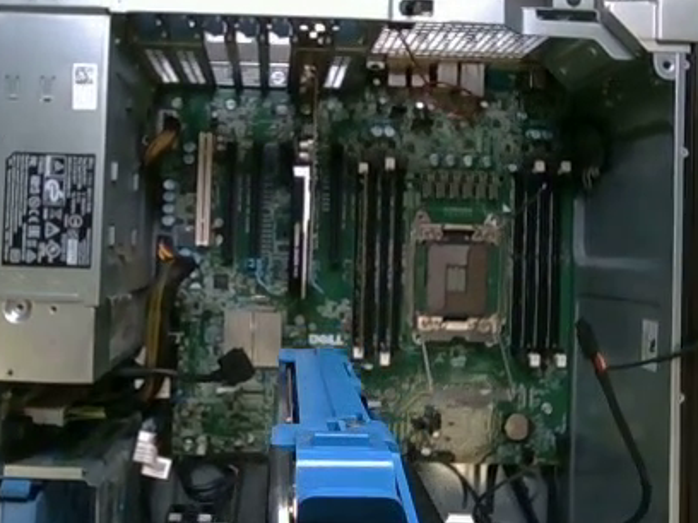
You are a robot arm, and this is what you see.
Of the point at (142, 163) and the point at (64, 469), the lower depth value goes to the point at (64, 469).
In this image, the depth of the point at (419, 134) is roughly 53.4 cm.
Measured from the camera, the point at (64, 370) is 36.4 cm away.
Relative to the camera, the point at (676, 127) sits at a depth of 39.9 cm.
